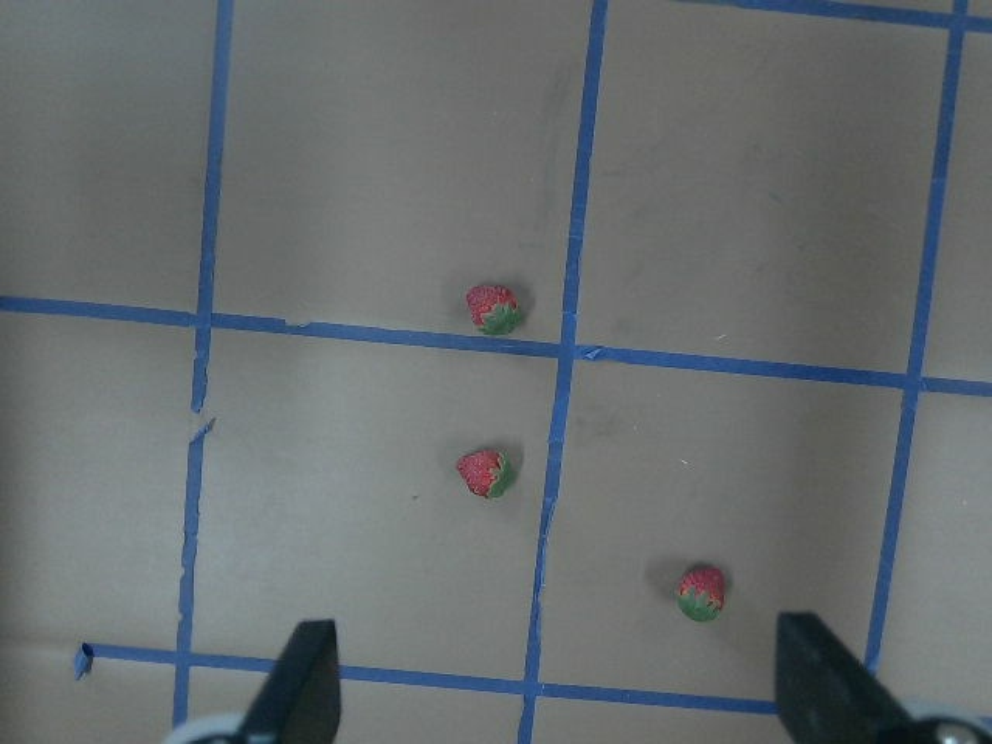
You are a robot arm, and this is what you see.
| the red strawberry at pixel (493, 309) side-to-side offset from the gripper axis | left by 1.8 centimetres |
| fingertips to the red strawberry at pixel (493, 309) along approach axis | 29.9 centimetres |
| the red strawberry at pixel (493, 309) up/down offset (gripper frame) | up by 6.8 centimetres |
